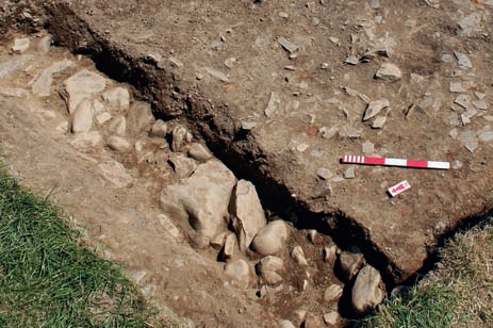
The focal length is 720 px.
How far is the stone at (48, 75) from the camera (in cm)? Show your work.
Edge pixels: (67, 59), (35, 95)
True size ≈ 24.8 cm
Apparent size = sqrt((67 - 35)^2 + (95 - 59)^2) = 48 px
Distance = focal length * true size / apparent size = 720 * 24.8 / 48 = 372.0 cm
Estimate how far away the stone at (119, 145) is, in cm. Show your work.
Edge pixels: (106, 141), (132, 146)
True size ≈ 12.5 cm
Apparent size = sqrt((132 - 106)^2 + (146 - 141)^2) = 26 px
Distance = focal length * true size / apparent size = 720 * 12.5 / 26 = 346.2 cm
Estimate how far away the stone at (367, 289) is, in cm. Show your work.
Edge pixels: (365, 264), (365, 312)
True size ≈ 19.0 cm
Apparent size = 312 - 264 = 48 px
Distance = focal length * true size / apparent size = 720 * 19.0 / 48 = 285.0 cm
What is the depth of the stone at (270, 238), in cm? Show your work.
Edge pixels: (252, 239), (288, 239)
True size ≈ 15.0 cm
Apparent size = 288 - 252 = 36 px
Distance = focal length * true size / apparent size = 720 * 15.0 / 36 = 300.0 cm
